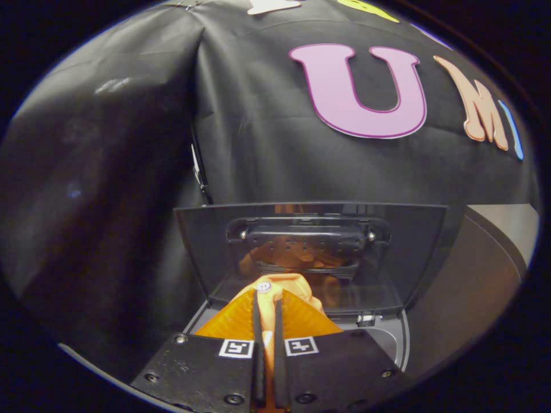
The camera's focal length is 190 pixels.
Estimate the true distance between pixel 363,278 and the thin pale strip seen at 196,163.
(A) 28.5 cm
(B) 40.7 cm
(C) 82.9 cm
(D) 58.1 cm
B
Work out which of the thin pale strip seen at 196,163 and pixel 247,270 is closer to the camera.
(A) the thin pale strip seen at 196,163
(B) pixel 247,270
B
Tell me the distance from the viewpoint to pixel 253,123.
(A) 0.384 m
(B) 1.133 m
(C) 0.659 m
A
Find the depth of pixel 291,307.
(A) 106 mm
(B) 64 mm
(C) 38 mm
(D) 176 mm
A
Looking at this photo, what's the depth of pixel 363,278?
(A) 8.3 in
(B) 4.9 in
A
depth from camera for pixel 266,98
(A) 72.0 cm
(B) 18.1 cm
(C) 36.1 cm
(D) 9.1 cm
C
